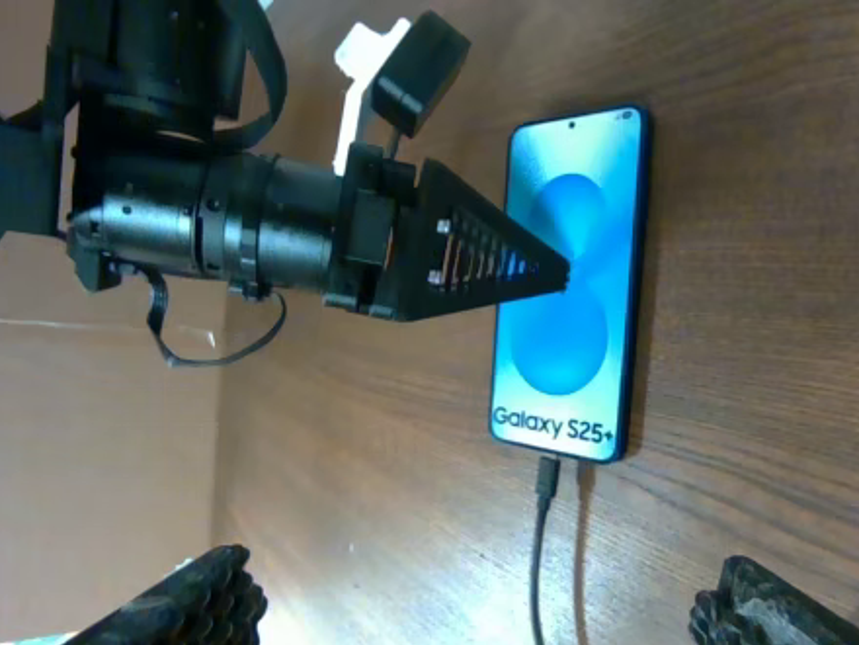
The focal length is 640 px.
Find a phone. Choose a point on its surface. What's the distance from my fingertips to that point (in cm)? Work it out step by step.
Where the fingertips would meet: at (484, 582), depth ≈ 9.5 cm
Phone: at (576, 182), depth ≈ 29.8 cm
Ahead = object depth - fingertip depth = 29.8 - 9.5 = 20.3 cm
Right of the fingertips ≈ 4.3 cm
Down from the fingertips ≈ -11.3 cm
Distance = sqrt(ahead^2 + right^2 + down^2) = sqrt(20.3^2 + 4.3^2 + (-11.3)^2) = 23.6 cm
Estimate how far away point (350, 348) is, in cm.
52.7
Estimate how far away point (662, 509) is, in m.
0.264
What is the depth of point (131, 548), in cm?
83.5
